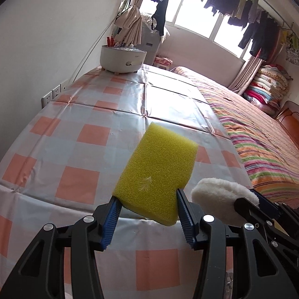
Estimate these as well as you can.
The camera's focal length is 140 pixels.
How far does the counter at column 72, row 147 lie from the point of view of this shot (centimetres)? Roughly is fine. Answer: That's 22 cm.
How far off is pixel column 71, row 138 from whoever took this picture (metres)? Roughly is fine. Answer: 0.23 m.
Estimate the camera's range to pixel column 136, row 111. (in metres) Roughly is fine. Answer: Looks like 0.35 m.
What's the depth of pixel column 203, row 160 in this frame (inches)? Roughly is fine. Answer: About 12 in.
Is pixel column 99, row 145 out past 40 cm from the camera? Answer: No
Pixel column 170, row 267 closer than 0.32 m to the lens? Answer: Yes
